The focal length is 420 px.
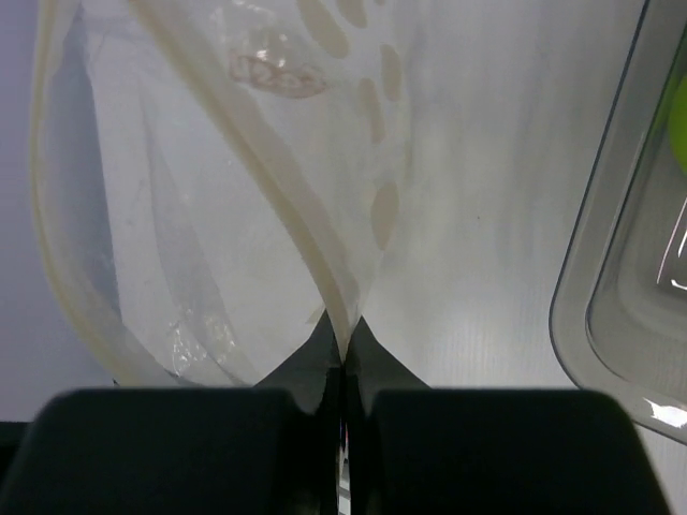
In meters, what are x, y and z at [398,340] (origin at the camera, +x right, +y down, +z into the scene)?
(0.042, 0.065, 0.346)

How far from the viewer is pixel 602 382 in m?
0.186

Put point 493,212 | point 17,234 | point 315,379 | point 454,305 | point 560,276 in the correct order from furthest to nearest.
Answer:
point 17,234
point 454,305
point 493,212
point 560,276
point 315,379

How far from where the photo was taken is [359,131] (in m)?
0.324

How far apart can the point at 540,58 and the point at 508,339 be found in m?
0.183

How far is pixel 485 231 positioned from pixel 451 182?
42mm

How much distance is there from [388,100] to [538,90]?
0.103 m

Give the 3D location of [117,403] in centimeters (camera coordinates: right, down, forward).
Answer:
(-1.9, 1.2, 3.4)

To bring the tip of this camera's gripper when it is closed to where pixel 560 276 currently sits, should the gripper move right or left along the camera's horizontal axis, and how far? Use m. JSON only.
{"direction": "right", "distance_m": 0.097}

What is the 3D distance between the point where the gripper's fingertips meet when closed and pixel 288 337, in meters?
0.259

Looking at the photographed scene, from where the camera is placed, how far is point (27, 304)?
1.841ft

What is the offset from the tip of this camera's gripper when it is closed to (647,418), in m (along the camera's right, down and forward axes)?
(0.129, 0.047, 0.028)

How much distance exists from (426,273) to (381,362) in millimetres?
234

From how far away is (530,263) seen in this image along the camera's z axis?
0.909ft

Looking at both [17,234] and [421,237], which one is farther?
[17,234]

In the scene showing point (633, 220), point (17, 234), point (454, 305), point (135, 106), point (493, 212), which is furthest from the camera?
point (17, 234)

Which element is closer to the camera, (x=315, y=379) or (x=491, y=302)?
(x=315, y=379)

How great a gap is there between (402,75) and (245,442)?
31.3 centimetres

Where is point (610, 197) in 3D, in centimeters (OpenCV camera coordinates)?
(10.9, -2.7, 17.3)

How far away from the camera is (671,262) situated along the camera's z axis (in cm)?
23.3

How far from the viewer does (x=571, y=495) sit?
0.030 metres

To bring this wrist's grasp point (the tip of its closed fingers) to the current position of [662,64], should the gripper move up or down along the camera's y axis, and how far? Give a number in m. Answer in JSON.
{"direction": "up", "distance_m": 0.094}

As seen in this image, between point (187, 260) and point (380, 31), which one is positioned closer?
point (380, 31)

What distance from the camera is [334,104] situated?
12.79 inches

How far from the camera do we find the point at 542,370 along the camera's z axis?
28.3cm

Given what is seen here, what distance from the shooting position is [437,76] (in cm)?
29.3

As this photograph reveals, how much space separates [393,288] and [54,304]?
49.0 centimetres
